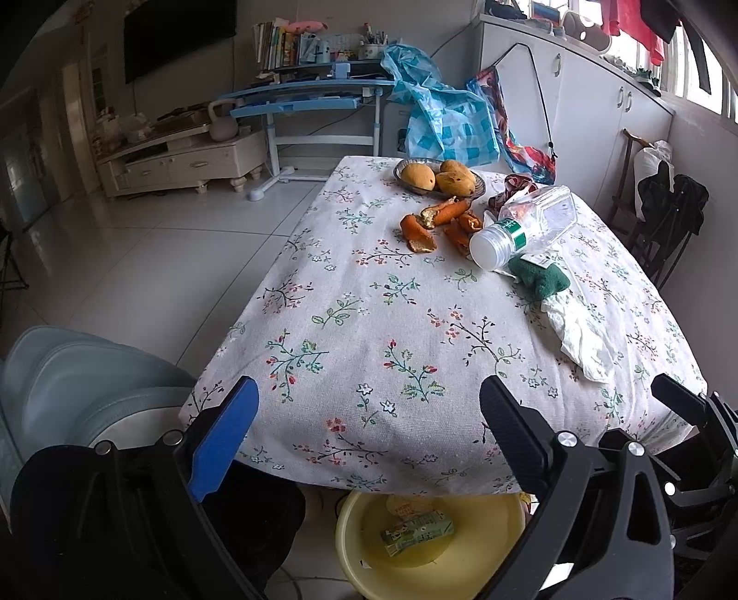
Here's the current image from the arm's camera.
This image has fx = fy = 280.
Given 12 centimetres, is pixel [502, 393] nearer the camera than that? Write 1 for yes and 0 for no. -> 1
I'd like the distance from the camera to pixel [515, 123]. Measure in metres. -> Maybe 1.006 metres.
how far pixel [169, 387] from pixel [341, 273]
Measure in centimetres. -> Straight line: 28.7 centimetres.
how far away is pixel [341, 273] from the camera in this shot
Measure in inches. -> Roughly 10.3 inches.
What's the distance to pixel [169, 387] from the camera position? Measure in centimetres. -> I'd estimate 30.4 centimetres.
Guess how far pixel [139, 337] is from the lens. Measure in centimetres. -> About 73.7 centimetres.
